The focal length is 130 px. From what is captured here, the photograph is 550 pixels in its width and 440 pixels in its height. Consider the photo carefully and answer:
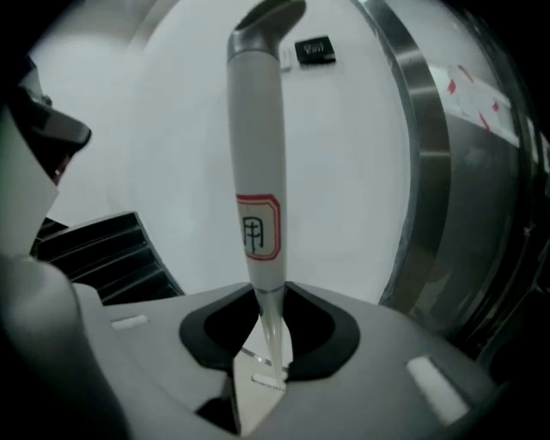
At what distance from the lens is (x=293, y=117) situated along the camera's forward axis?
240mm

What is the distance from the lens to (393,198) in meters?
0.200

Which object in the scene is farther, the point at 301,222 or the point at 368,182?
the point at 301,222

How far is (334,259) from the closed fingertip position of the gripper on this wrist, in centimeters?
23.2

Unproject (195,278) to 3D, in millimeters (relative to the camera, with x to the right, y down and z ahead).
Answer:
(-459, 339, 642)

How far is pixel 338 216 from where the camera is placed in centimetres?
25.7

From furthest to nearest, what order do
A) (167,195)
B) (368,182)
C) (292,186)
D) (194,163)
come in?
1. (167,195)
2. (194,163)
3. (292,186)
4. (368,182)

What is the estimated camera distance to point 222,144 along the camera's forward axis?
33.8 cm

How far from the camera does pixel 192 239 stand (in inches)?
21.10

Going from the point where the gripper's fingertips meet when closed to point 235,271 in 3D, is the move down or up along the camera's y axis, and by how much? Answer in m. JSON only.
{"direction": "down", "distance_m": 0.135}

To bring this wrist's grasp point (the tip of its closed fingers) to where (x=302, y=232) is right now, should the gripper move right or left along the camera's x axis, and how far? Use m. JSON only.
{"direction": "right", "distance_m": 0.072}

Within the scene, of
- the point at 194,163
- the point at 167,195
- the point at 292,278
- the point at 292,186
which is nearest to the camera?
the point at 292,186

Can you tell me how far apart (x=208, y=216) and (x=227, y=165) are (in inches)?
7.85

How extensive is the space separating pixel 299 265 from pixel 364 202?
215 mm

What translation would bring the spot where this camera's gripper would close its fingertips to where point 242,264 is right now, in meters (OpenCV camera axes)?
(-0.101, 0.098, 0.307)

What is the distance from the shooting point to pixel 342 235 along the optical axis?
262mm

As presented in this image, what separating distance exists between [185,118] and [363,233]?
0.721 meters

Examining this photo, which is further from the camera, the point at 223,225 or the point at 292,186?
the point at 223,225

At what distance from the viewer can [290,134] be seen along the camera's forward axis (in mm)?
254

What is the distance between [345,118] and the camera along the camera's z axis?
0.653 feet

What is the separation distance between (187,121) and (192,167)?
0.647ft

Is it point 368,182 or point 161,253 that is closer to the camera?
point 368,182

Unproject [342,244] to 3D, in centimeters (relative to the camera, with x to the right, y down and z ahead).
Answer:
(14.9, 5.6, 26.7)

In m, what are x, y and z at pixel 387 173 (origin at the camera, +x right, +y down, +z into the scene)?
(0.213, -0.088, 0.194)

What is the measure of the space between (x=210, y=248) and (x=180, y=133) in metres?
0.508

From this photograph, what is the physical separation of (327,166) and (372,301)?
0.354 m

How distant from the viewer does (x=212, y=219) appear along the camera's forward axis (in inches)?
17.01
